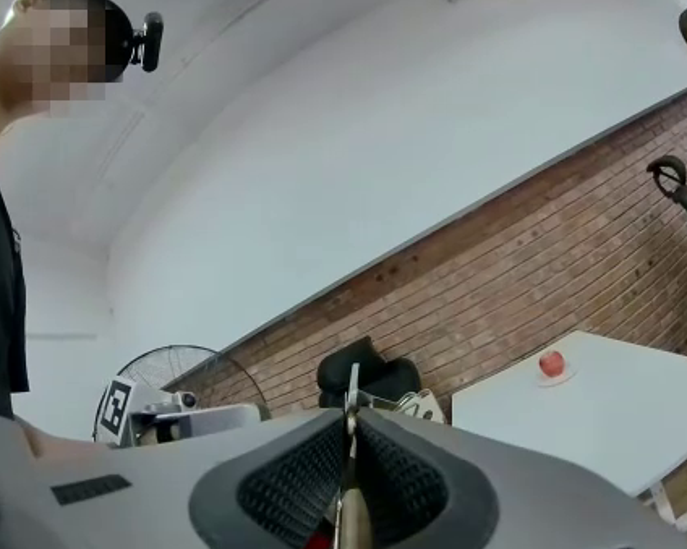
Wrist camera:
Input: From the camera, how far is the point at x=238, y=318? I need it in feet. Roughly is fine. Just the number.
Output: 4
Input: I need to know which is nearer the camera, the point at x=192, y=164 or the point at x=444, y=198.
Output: point at x=444, y=198
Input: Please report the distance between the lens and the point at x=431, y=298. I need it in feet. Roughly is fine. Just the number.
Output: 4
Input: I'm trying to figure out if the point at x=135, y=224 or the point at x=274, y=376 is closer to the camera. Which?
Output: point at x=274, y=376
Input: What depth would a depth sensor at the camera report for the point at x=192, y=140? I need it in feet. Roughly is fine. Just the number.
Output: 6
